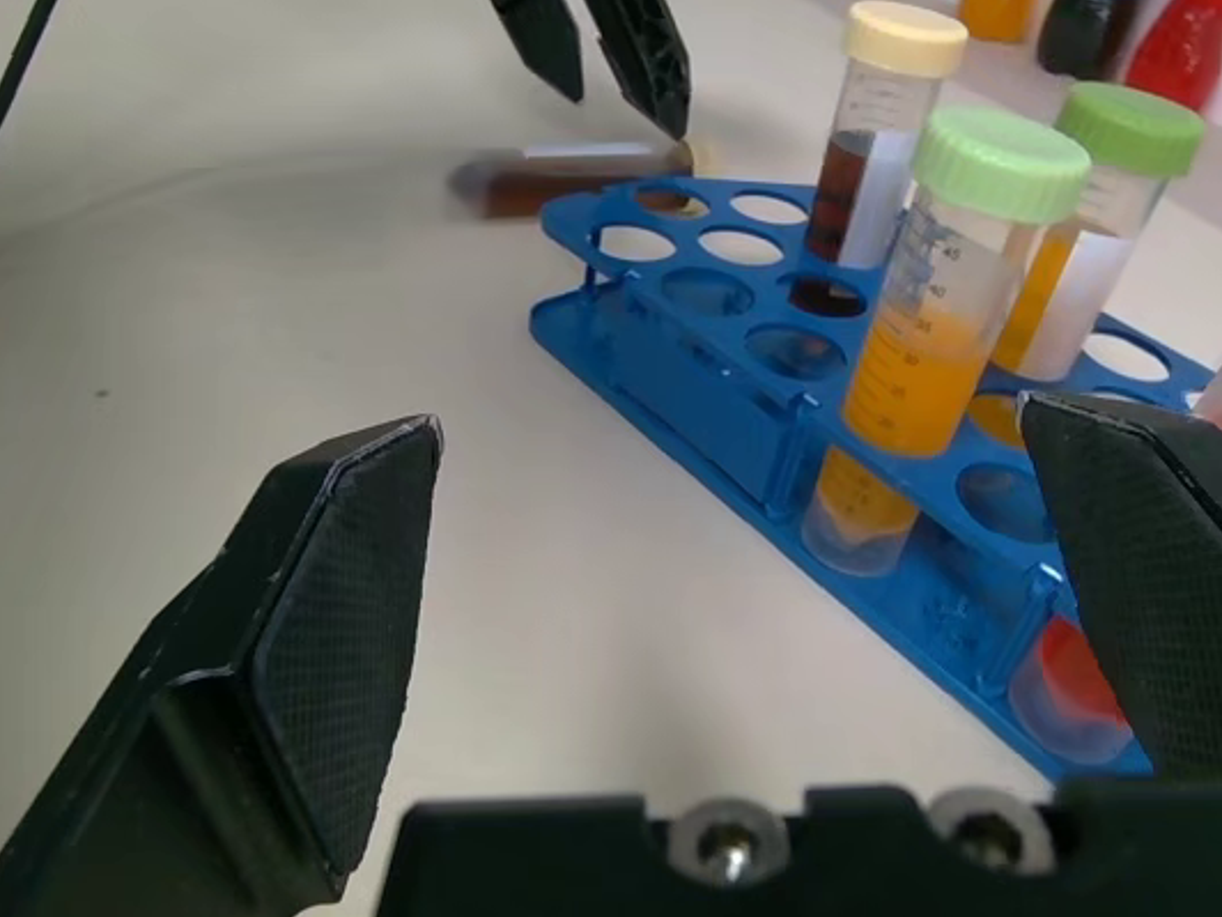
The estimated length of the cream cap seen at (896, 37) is 3.1cm.
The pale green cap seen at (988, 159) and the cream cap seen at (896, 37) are 8.7cm apart.
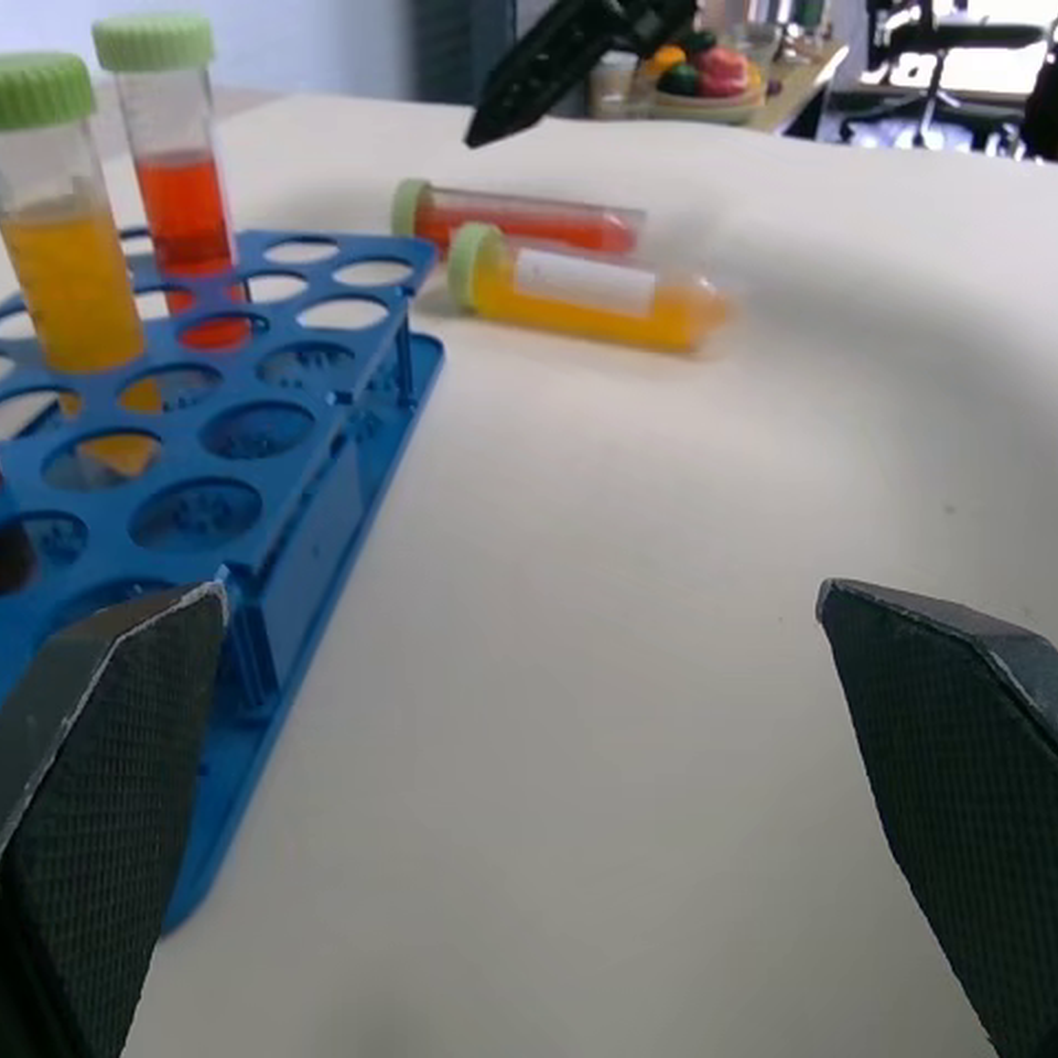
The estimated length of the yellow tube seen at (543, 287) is 10.9cm.
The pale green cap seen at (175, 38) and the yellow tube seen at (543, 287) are 16.0cm apart.
